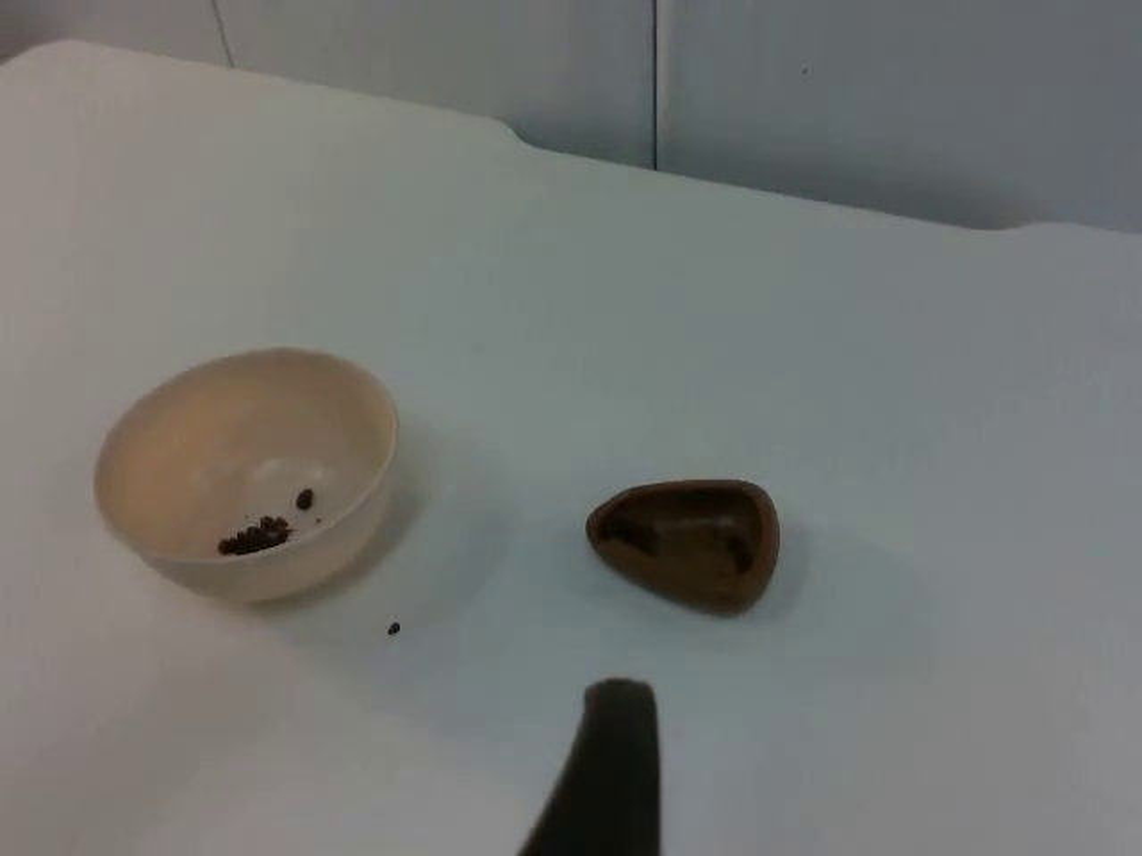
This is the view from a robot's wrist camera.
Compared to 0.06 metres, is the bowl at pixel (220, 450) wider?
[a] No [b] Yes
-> [b]
